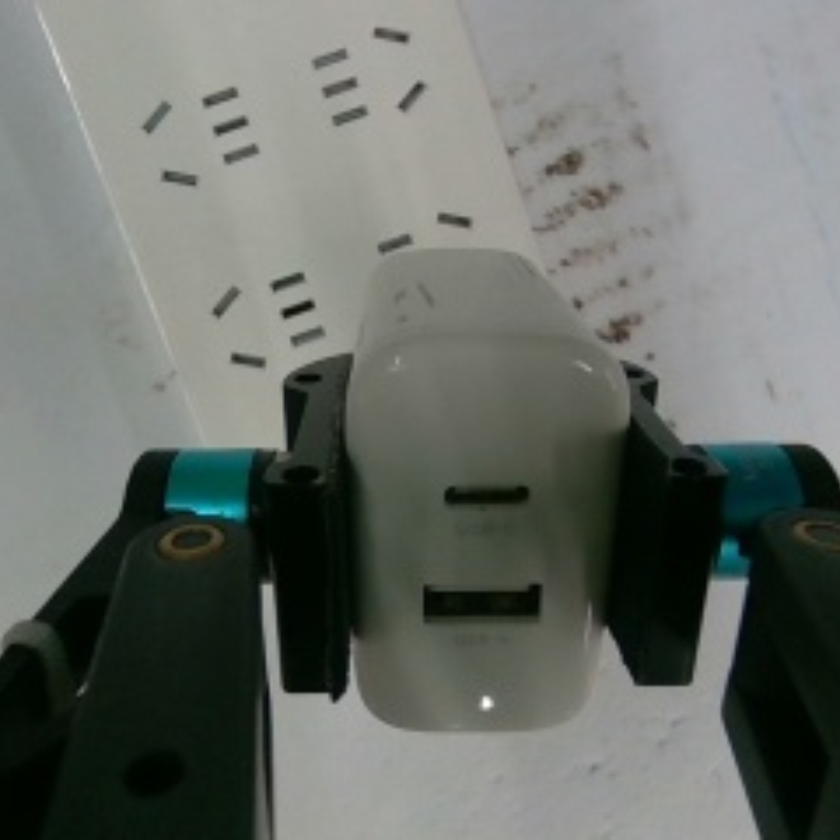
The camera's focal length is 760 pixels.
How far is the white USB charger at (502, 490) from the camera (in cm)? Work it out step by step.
Actual size ≈ 3.1 cm
Opposite edges: (355, 490), (617, 490)
Apparent size = 617 − 355 = 262 px
Depth = focal length × actual size / apparent size = 760 × 3.1 / 262 = 9.0 cm
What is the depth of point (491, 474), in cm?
8.8
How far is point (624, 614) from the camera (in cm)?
9.3
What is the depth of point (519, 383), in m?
0.086
